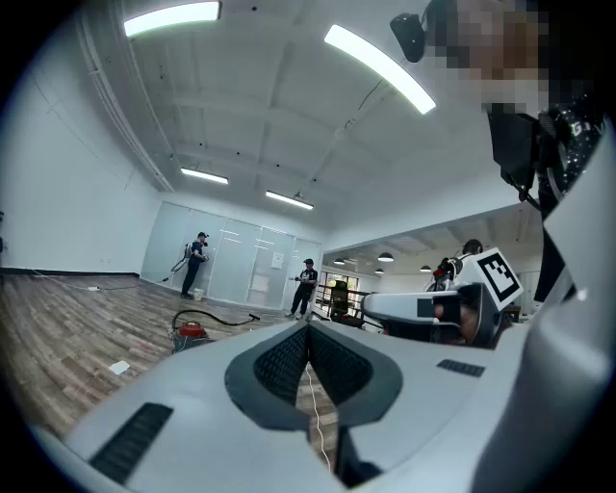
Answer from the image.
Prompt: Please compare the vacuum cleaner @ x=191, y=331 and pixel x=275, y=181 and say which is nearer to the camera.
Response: the vacuum cleaner @ x=191, y=331

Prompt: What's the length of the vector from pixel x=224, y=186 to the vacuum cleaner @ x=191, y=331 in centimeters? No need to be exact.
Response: roughly 443 cm

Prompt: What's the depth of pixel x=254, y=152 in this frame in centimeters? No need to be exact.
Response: roughly 317 cm

